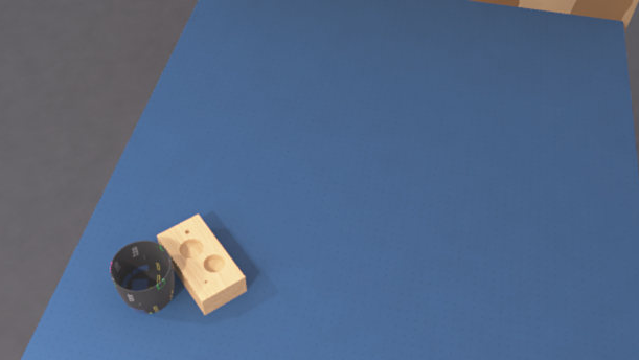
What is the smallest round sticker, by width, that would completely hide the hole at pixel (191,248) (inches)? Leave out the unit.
1.3
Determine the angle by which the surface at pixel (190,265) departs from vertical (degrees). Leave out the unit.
90
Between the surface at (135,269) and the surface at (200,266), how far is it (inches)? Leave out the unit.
3.7
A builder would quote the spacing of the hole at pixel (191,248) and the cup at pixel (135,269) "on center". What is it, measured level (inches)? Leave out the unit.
2.9
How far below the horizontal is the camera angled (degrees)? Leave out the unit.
51
